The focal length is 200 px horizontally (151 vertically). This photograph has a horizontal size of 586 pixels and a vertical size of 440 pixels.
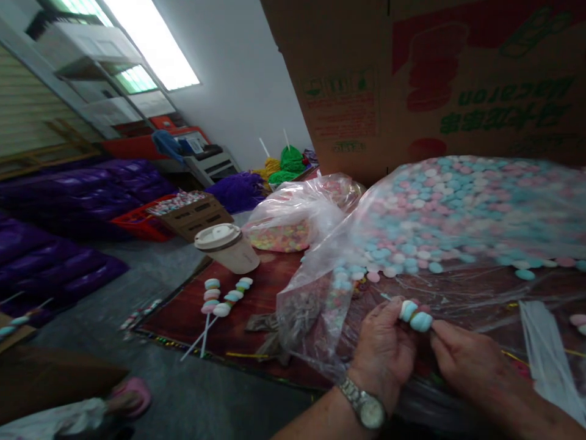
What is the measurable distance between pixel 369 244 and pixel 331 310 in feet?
0.600

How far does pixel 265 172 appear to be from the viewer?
2.266 metres

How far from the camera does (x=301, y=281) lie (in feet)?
1.104

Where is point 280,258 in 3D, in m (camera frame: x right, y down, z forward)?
(-0.026, 0.127, 0.504)

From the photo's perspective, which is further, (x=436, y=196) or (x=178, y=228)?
(x=178, y=228)

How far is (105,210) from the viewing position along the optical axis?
2038 mm

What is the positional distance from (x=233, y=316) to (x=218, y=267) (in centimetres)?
17.9

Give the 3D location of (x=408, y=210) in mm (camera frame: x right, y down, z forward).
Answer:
(263, -30, 405)

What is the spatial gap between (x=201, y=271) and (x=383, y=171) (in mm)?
631

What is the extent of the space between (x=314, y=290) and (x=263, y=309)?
0.106 m

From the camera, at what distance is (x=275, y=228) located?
565 millimetres

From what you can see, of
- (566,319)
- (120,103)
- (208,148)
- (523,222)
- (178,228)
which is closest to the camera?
(566,319)

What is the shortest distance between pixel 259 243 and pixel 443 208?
1.570 feet

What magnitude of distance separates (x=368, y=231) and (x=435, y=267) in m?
0.162

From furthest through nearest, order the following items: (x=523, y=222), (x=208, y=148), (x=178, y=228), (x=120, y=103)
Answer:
(x=208, y=148) > (x=120, y=103) > (x=178, y=228) > (x=523, y=222)

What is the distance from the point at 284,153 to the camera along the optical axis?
2000 mm

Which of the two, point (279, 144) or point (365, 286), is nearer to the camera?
point (365, 286)

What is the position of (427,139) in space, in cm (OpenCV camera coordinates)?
(35.7, -28.6, 46.0)

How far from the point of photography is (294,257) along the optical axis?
1.629 ft

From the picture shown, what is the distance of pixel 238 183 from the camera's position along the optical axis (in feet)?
7.139

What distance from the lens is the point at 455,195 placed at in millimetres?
380

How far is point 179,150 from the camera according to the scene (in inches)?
87.77

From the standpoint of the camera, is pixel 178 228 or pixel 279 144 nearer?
pixel 178 228
